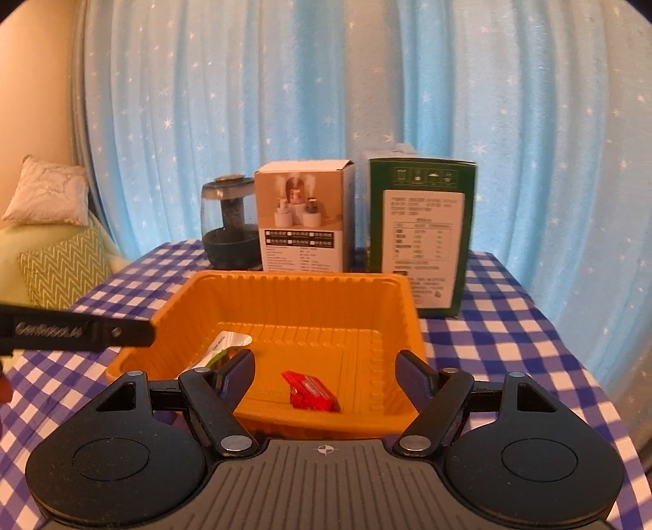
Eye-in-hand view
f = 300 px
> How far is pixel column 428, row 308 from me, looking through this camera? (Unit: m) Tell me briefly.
The distance between the lens and pixel column 428, row 308 is 0.383 metres.
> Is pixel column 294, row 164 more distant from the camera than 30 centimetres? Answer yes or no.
Yes
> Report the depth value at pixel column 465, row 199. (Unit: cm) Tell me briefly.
From where the picture was taken, pixel column 465, row 199 is about 31.7 centimetres away.
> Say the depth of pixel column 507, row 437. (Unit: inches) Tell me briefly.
Pixel column 507, row 437 appears at a camera distance of 2.1 inches.
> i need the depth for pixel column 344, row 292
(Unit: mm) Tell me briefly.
The range from the camera to pixel column 344, row 292 is 359 millimetres.
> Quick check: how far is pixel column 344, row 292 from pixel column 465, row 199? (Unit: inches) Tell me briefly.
The real-world distance between pixel column 344, row 292 and pixel column 465, row 199 is approximately 7.1 inches.
